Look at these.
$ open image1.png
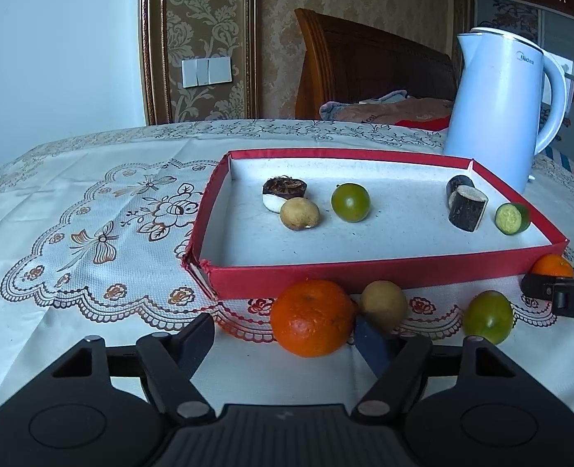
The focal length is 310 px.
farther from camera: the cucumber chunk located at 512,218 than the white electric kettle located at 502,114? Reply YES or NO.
NO
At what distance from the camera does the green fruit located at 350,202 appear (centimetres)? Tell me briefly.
25.7 centimetres from the camera.
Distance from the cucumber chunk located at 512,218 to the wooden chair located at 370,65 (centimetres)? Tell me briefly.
Roughly 132.2 centimetres in a straight line.
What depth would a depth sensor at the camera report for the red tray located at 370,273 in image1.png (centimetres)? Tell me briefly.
Somewhere near 18.0 centimetres.
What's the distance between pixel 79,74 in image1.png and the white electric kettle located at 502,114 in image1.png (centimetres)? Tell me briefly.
98.9 centimetres or so.
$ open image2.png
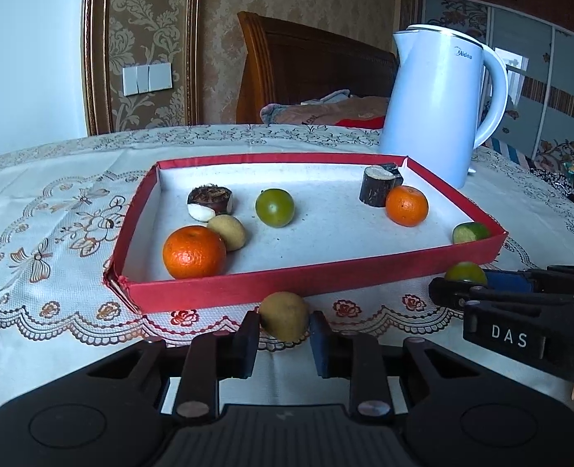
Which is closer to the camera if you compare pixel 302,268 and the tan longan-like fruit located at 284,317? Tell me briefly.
The tan longan-like fruit located at 284,317 is the nearer one.
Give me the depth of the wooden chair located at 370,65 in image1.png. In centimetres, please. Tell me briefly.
Estimated at 129.4 centimetres.
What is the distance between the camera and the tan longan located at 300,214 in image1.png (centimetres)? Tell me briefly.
About 24.4 centimetres.
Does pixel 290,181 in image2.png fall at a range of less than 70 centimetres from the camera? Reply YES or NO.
YES
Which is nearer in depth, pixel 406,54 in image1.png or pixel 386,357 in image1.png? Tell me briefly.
Pixel 386,357 in image1.png.
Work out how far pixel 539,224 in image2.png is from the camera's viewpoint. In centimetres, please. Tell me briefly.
It's 34.3 centimetres away.
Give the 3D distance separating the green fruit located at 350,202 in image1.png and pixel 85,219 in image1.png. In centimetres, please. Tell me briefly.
Roughly 26.6 centimetres in a straight line.
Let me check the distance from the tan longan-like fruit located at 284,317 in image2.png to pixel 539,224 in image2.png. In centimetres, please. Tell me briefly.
Just about 42.1 centimetres.
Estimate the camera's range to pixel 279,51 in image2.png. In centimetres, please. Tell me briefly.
About 115.2 centimetres from the camera.
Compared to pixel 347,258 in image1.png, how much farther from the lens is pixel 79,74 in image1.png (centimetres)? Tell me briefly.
About 42.1 centimetres further away.
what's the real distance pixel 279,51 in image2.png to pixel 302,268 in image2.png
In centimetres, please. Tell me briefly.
About 125.3 centimetres, straight-line.
